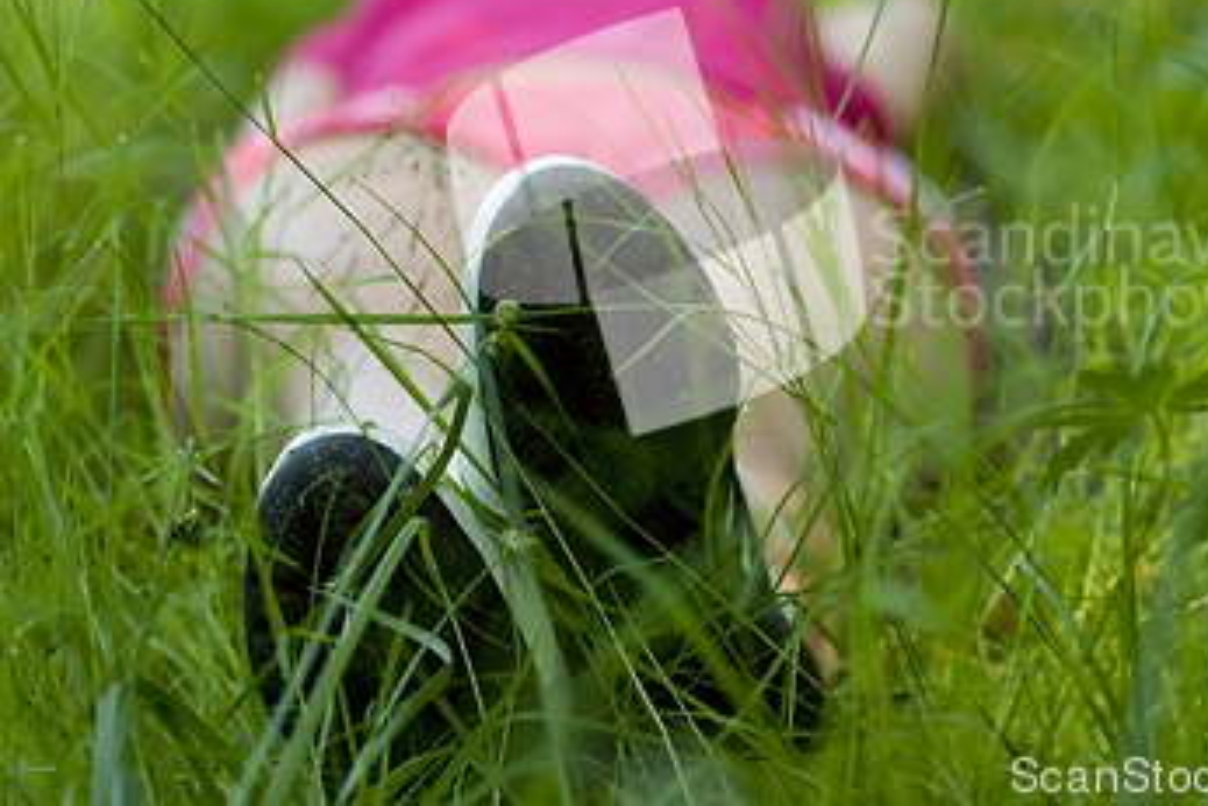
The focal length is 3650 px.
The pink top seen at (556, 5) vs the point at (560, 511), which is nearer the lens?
The point at (560, 511).
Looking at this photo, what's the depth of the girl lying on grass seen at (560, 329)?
~1.4 m.
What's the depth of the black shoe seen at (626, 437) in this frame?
~1.4 m.
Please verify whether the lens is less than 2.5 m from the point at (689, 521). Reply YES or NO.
YES.
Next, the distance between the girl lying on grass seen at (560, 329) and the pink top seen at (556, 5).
~0.9 m.
